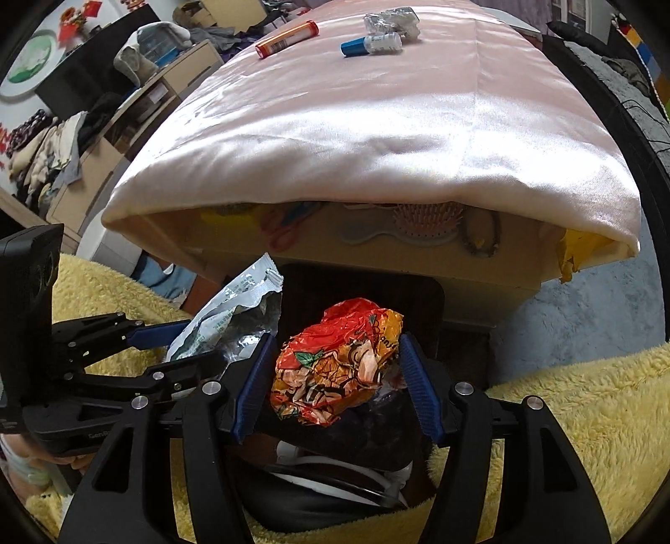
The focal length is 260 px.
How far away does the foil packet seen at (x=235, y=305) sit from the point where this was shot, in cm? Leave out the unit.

15.5

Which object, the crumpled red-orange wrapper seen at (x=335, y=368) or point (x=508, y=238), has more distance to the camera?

point (x=508, y=238)

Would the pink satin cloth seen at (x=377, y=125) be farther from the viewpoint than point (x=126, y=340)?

No.

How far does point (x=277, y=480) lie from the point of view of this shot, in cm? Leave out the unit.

22.7

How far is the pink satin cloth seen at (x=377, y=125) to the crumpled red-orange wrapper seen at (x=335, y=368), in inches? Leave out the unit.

4.7

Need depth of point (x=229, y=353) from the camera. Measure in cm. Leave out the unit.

14.9

